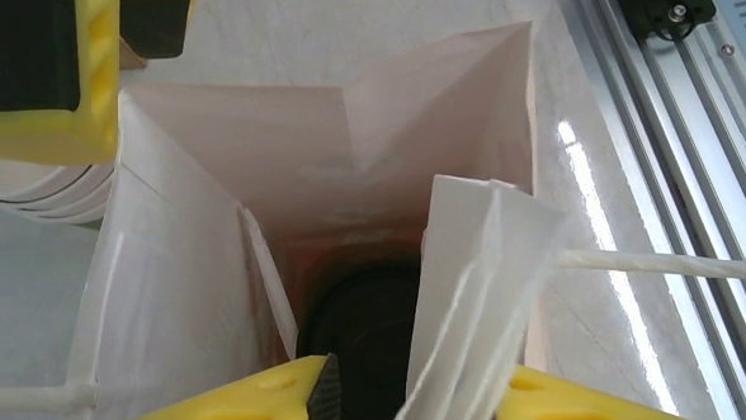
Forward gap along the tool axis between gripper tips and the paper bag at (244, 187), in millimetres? 116 mm
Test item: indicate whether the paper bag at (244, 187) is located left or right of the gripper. left
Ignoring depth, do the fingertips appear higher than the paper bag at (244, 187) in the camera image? no
